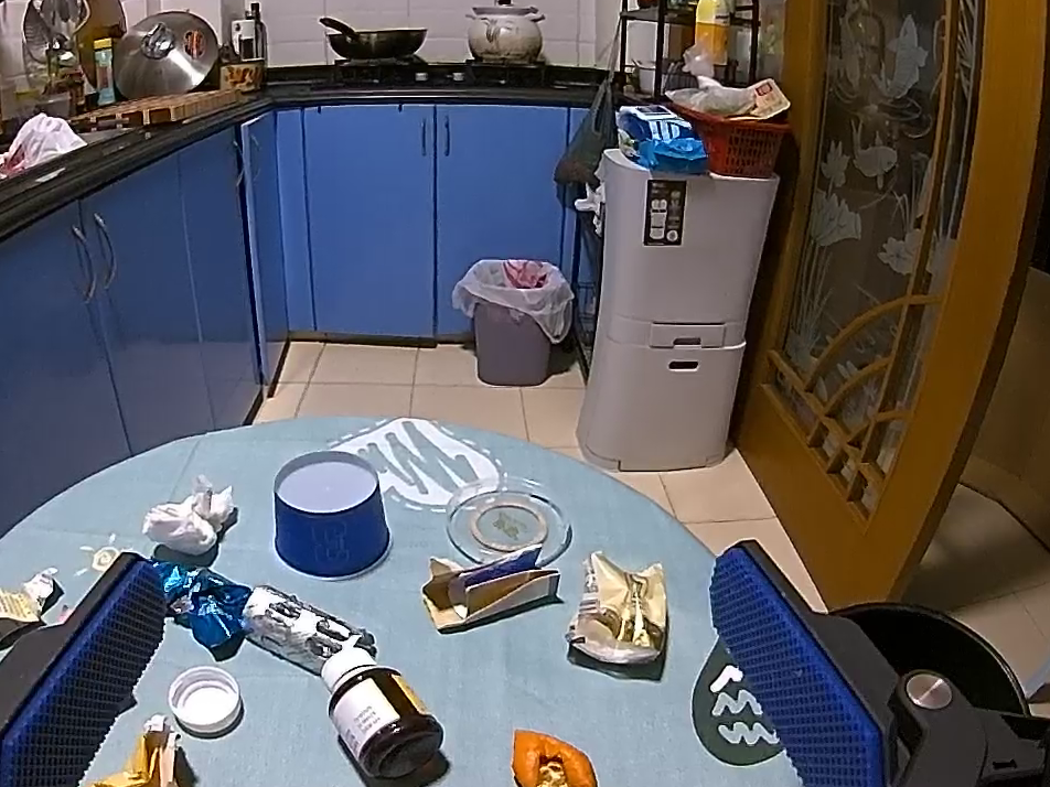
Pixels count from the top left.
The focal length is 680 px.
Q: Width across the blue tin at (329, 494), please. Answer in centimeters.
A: About 7.1 cm
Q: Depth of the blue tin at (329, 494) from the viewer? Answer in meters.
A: About 0.427 m
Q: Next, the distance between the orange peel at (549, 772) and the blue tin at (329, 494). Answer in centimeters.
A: About 22.2 cm
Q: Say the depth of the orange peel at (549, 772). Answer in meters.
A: About 0.283 m
